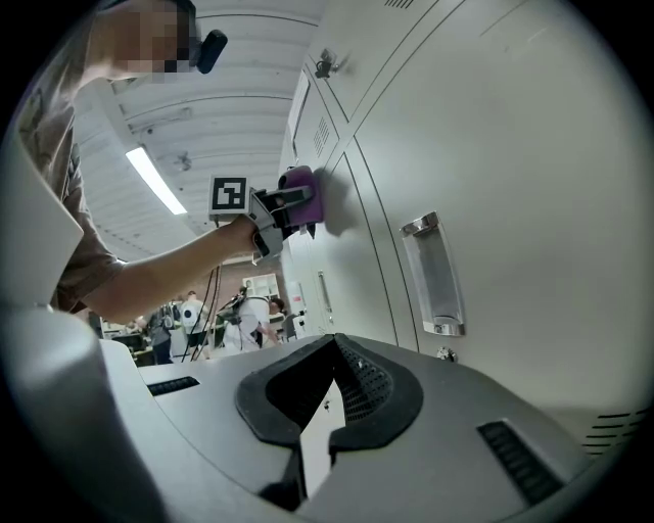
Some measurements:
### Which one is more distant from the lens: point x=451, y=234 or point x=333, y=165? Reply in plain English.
Point x=333, y=165, I'd say.

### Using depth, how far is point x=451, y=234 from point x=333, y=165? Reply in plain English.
Best guess: 218 millimetres.

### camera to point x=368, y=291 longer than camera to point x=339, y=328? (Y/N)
N

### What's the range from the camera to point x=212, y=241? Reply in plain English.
Somewhere near 220 millimetres.

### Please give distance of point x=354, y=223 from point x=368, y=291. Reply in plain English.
approx 99 millimetres

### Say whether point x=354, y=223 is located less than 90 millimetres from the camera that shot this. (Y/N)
N

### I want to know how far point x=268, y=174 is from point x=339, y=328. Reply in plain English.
It comes to 2376 millimetres.

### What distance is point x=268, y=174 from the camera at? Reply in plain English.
I'd estimate 1988 millimetres.

